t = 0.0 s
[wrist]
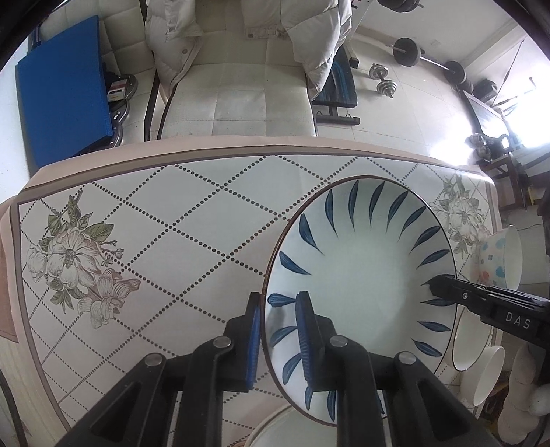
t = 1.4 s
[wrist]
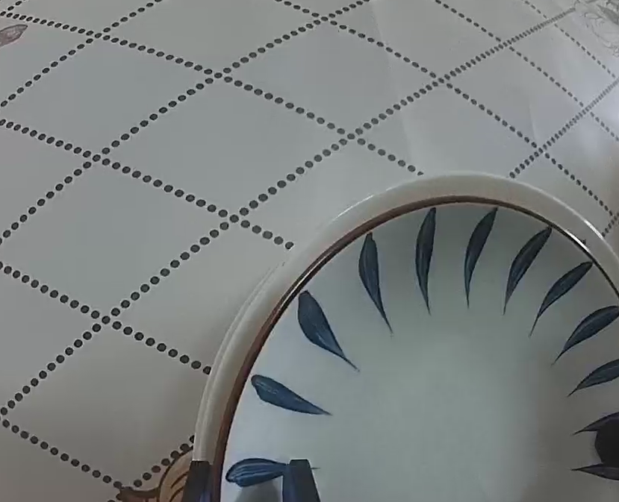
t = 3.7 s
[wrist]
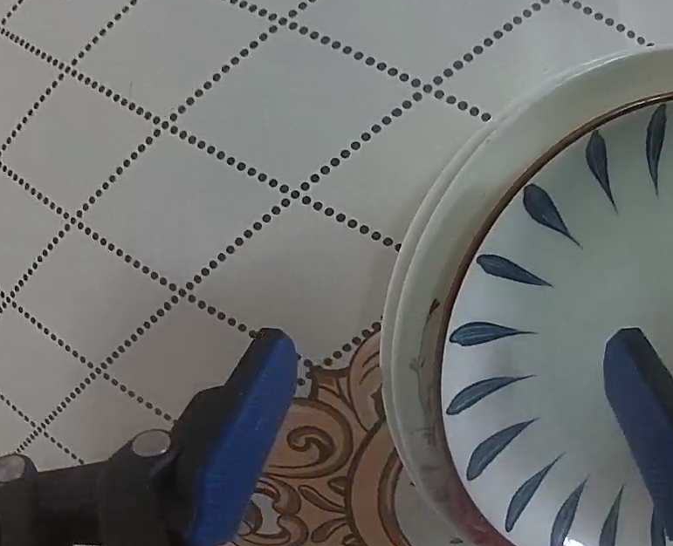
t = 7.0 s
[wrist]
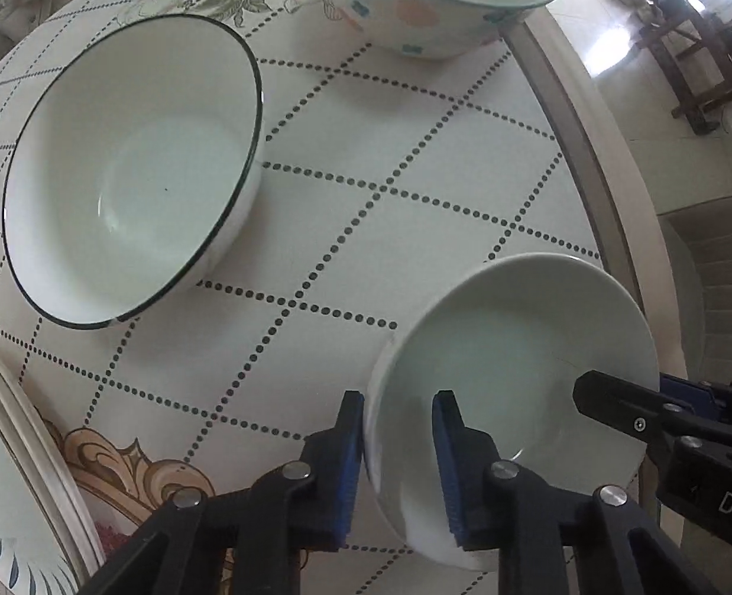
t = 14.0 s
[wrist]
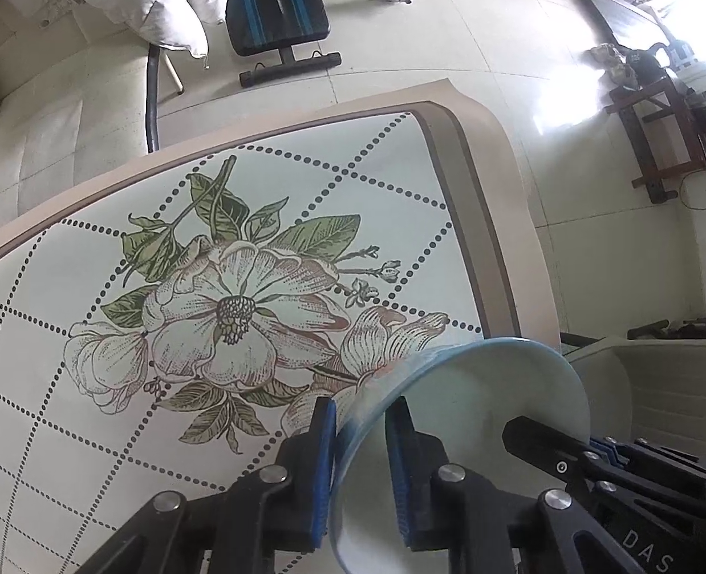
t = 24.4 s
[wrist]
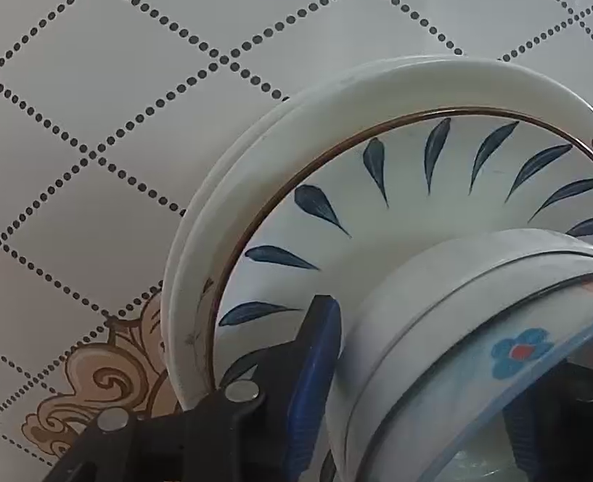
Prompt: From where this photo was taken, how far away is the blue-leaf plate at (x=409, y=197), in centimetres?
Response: around 14.8 cm

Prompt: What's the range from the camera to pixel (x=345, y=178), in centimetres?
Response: around 13.5 cm

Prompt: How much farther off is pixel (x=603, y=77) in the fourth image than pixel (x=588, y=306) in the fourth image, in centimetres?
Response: around 82.0 cm

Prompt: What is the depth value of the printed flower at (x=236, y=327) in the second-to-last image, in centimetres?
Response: around 15.0 cm

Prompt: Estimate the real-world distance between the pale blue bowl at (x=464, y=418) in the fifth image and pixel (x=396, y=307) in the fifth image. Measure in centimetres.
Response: around 6.1 cm

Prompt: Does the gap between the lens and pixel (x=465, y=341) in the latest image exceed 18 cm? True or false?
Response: false

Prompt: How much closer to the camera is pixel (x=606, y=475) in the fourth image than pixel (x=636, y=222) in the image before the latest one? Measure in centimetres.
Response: 99.0 cm

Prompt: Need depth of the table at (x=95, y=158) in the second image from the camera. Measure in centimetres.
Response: around 16.6 cm

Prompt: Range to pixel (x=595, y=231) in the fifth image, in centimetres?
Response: around 104.1 cm

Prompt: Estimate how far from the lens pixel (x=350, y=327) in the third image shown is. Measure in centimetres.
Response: around 19.7 cm

